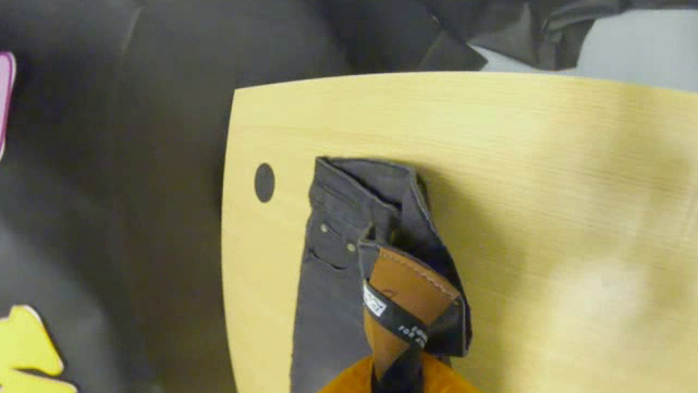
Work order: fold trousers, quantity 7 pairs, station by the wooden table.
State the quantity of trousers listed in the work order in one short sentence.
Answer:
The work order lists 7 pairs of trousers.
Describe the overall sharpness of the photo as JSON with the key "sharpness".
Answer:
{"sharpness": "slightly soft"}
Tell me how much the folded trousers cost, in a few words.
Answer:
Can't tell from the photo.
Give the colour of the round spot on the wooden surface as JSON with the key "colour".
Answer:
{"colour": "black"}
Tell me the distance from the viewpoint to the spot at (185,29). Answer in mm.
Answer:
About 434 mm
